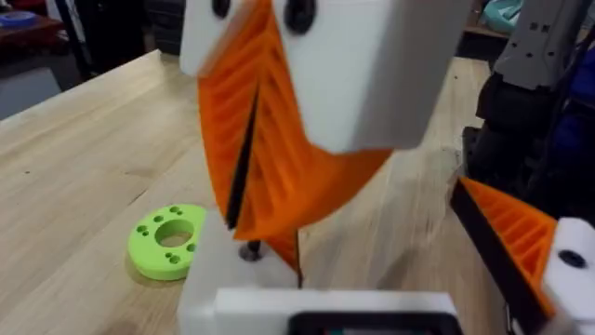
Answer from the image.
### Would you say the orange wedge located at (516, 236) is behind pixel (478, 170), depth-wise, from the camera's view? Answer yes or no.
No.

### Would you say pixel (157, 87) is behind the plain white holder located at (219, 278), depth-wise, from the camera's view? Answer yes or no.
Yes.

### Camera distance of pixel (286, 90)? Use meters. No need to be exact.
Roughly 0.11 meters.

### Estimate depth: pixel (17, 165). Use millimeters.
Roughly 454 millimeters.

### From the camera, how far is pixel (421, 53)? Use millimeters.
Roughly 83 millimeters.

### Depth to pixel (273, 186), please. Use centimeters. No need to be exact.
Roughly 12 centimeters.

